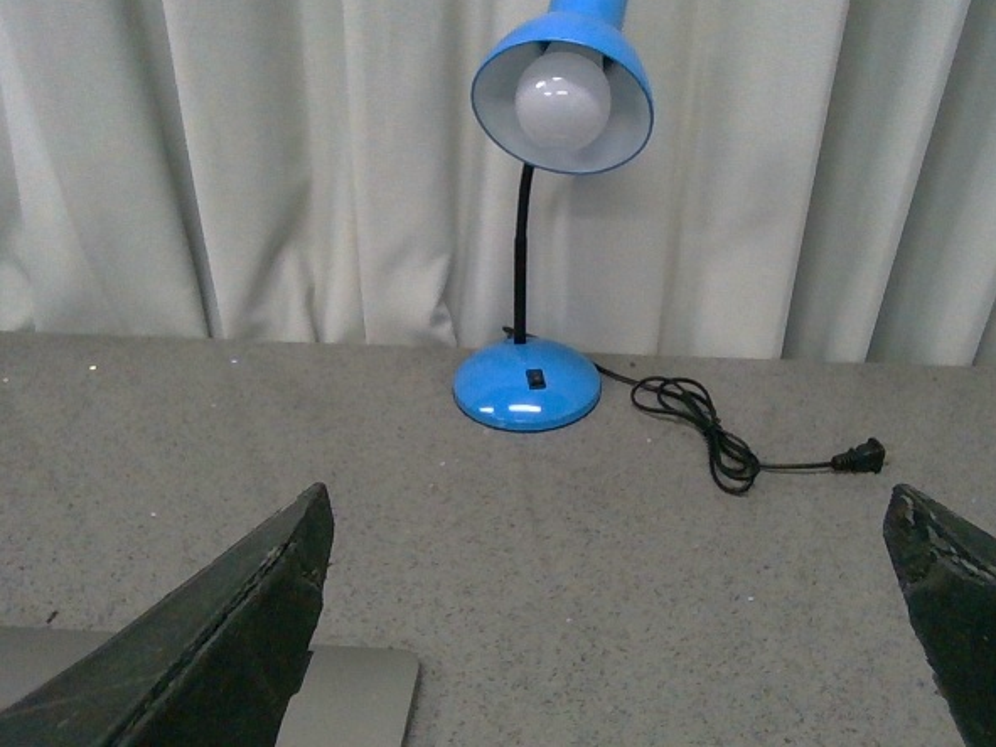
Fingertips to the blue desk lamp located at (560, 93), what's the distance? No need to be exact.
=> The fingertips are 0.35 m from the blue desk lamp located at (560, 93).
